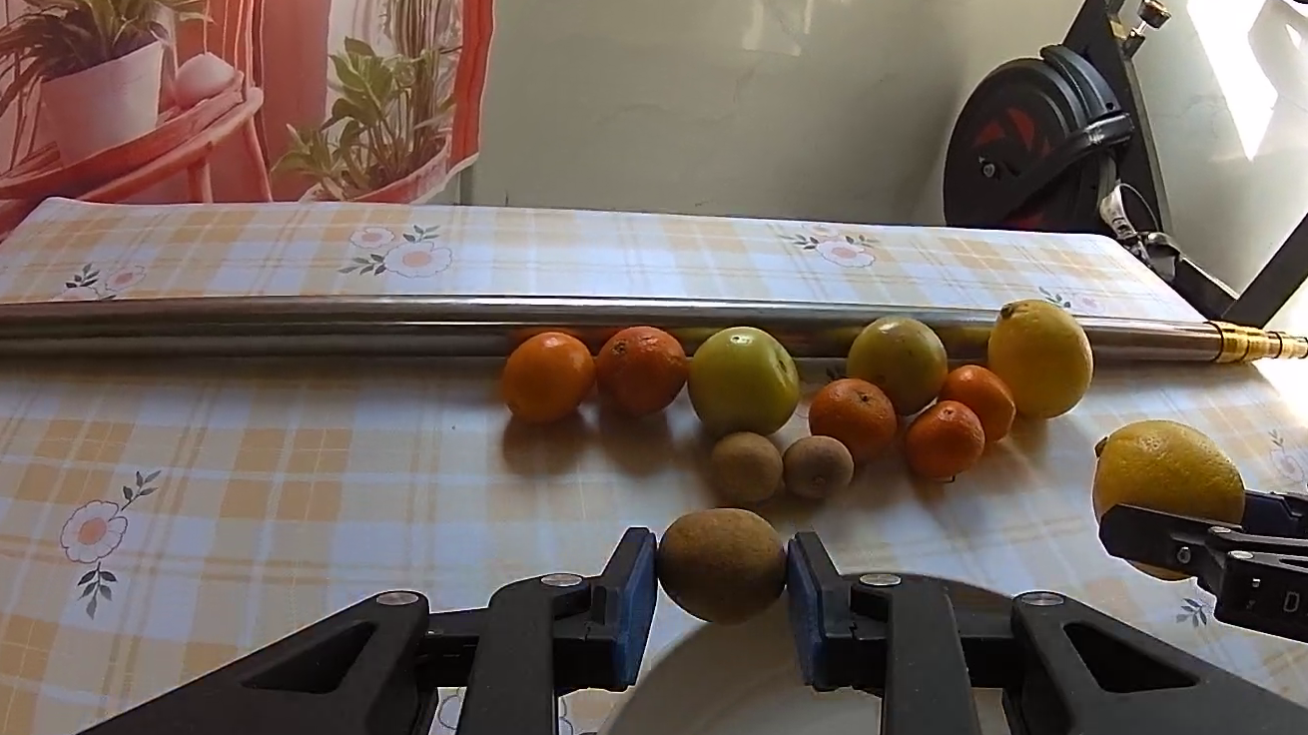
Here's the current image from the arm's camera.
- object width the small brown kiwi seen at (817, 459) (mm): 28
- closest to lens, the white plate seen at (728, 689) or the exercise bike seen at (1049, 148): white plate
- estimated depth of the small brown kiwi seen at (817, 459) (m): 0.287
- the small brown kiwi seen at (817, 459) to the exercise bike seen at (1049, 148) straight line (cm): 111.6
